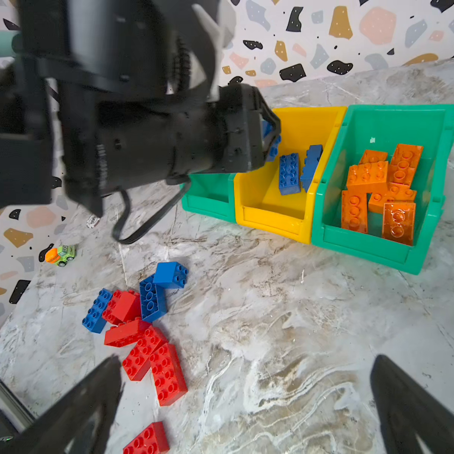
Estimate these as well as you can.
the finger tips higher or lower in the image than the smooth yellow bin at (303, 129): lower
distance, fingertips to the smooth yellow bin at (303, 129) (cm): 37.5
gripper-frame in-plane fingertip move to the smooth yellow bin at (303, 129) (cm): right: 8.7, up: 3.5
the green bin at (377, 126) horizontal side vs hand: right
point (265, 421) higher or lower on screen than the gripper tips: lower
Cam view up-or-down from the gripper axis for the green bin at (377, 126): up
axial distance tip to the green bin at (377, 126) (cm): 30.2
